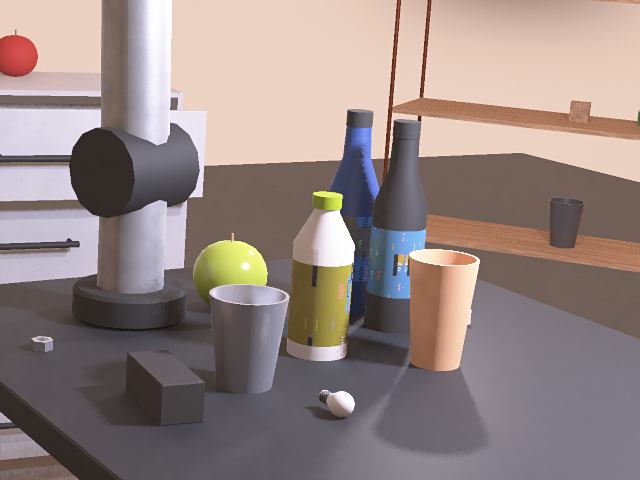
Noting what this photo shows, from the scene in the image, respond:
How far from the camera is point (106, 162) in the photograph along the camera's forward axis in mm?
1433

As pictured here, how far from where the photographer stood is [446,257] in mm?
1432

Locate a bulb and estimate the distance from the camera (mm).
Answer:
(338, 402), 1235 mm

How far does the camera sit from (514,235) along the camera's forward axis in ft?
9.610

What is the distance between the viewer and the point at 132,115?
1433mm

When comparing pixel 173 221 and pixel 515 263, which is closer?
pixel 173 221

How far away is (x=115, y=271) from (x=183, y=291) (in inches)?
3.13

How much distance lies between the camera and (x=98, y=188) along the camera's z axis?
4.740 ft

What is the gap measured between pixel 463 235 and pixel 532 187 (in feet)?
12.476

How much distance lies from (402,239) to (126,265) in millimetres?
297

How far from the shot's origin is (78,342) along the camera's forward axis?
1.409 m

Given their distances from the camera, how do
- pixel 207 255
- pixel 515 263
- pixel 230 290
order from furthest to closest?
pixel 515 263 → pixel 207 255 → pixel 230 290

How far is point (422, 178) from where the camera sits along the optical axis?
261.93 inches

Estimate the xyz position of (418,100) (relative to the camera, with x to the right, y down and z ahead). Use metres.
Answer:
(0.213, -0.301, 2.984)

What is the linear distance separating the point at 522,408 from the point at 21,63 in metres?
1.514

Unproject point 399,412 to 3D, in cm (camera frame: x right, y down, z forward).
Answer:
(7.3, 15.8, 127.0)

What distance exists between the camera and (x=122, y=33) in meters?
1.418

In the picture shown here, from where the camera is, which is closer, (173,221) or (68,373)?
(68,373)
